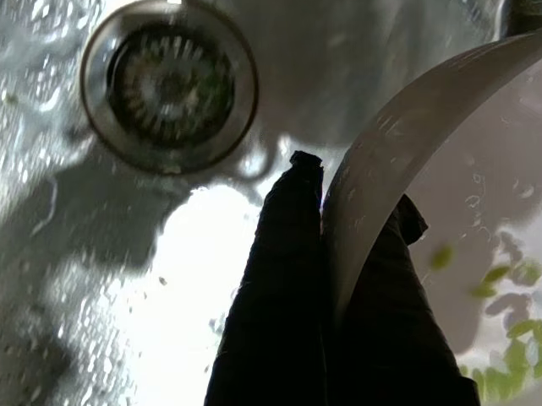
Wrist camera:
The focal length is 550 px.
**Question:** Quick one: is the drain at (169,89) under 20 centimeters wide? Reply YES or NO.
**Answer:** YES

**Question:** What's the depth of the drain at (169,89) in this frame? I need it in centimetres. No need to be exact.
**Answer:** Somewhere near 39 centimeters.

